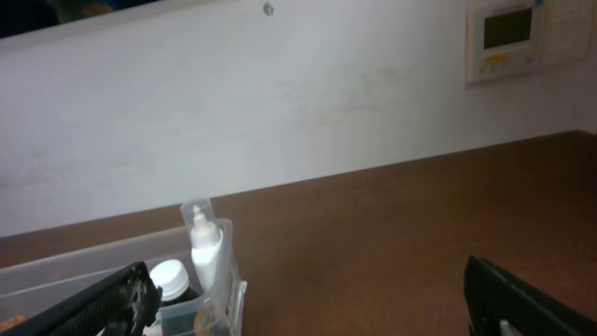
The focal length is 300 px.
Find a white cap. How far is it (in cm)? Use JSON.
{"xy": [169, 274], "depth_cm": 25.9}
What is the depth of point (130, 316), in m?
0.082
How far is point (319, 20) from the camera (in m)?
0.547
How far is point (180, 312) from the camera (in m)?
0.249
